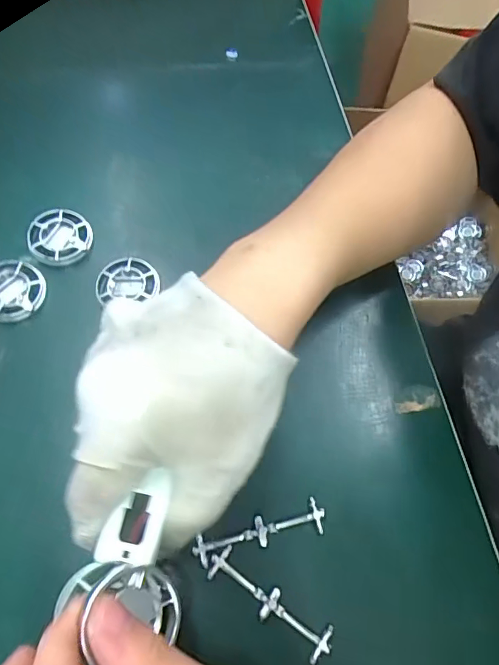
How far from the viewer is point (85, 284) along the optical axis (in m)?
0.33

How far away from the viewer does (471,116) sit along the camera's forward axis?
0.948 feet

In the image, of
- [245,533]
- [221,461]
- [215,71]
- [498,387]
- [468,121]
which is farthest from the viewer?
[215,71]

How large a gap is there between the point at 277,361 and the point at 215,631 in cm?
14.4

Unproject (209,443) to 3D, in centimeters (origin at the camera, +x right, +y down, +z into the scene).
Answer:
(-1.6, 4.5, 19.5)

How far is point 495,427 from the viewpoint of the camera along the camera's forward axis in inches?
13.10

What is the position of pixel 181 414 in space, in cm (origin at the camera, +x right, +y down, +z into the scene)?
(-2.6, 3.2, 18.8)

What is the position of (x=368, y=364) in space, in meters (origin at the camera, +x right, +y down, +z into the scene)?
(0.076, 0.020, 0.307)

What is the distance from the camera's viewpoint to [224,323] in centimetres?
20.0

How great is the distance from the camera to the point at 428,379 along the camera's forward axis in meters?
0.31

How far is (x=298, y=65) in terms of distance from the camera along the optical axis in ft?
1.36

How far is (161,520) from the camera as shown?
20.5cm

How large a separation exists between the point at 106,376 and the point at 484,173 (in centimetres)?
26.2

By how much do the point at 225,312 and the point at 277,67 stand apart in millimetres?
292

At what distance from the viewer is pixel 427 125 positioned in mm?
299

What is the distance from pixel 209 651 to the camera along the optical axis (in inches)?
9.27

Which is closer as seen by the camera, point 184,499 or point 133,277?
point 184,499

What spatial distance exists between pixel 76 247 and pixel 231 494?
191 mm

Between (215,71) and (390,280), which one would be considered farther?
(215,71)

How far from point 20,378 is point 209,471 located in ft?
0.56

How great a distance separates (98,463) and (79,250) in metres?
0.17

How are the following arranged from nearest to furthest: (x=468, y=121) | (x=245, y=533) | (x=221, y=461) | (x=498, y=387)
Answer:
(x=221, y=461) < (x=245, y=533) < (x=468, y=121) < (x=498, y=387)

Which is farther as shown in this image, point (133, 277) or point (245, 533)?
point (133, 277)
